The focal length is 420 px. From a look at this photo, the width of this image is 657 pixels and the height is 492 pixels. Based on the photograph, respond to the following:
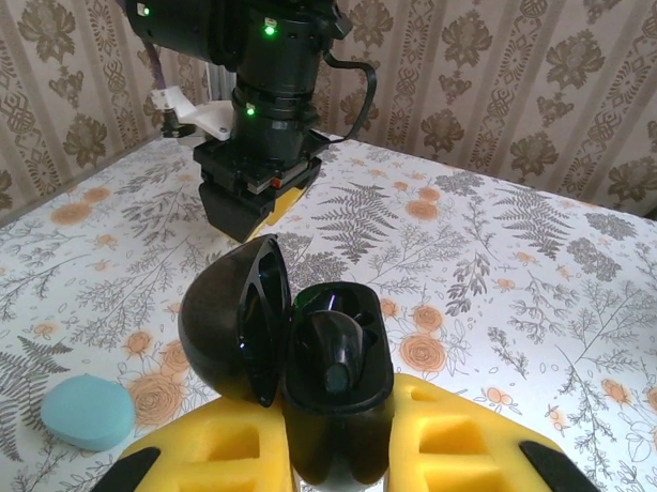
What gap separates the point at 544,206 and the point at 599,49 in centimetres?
20.5

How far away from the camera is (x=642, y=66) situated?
50.9 cm

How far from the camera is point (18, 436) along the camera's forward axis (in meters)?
0.28

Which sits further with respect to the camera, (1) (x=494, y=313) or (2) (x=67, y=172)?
(2) (x=67, y=172)

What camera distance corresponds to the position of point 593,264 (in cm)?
46.9

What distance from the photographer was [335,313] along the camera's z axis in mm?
76

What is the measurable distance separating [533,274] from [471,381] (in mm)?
169

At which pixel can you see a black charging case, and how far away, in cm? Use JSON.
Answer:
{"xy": [296, 374], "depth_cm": 7.2}

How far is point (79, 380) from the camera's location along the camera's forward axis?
0.29 m

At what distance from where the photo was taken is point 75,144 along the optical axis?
0.54 meters

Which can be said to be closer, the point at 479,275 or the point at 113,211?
the point at 479,275

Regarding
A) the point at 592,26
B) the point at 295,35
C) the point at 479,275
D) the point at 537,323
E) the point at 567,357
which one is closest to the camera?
the point at 295,35

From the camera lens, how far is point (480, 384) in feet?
1.12

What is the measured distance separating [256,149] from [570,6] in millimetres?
459

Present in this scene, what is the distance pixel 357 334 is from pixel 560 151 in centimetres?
64.6

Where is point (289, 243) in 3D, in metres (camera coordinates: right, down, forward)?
(-0.043, -0.003, 0.457)

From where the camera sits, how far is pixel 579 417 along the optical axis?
0.33m

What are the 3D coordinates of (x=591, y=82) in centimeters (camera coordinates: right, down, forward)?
(34.6, -21.5, 54.0)
